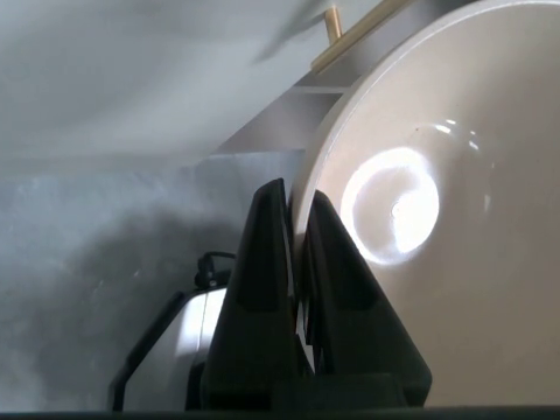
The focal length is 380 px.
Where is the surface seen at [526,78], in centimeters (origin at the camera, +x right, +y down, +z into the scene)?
(9.0, -4.8, 14.3)

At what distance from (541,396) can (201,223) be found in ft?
2.251

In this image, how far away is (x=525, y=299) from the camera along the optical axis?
0.169m

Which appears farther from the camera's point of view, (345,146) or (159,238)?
(159,238)

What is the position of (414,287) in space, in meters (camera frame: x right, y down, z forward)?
(0.062, 0.036, 0.178)

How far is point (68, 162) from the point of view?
489 mm

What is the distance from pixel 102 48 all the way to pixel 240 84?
0.451 feet

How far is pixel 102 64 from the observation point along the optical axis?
0.840 feet

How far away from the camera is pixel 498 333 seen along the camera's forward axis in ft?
0.546

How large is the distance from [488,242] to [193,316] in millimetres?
433

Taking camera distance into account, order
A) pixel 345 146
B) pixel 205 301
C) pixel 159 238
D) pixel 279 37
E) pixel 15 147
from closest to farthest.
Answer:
1. pixel 345 146
2. pixel 279 37
3. pixel 15 147
4. pixel 205 301
5. pixel 159 238

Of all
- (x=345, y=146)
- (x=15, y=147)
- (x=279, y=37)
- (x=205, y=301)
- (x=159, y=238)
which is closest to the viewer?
(x=345, y=146)

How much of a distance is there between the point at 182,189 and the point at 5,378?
1.462ft

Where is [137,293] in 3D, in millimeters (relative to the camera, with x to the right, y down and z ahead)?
(-274, 159, 709)

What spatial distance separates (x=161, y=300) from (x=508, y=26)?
2.363 ft

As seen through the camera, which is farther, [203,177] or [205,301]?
[203,177]

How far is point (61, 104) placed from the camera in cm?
30.2

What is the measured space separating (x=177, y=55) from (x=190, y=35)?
0.026 m

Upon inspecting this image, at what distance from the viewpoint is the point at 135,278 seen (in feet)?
2.327

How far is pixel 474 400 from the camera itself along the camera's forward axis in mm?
154

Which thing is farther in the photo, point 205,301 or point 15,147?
point 205,301

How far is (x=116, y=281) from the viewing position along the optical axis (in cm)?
69.1

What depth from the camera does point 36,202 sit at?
63.5cm
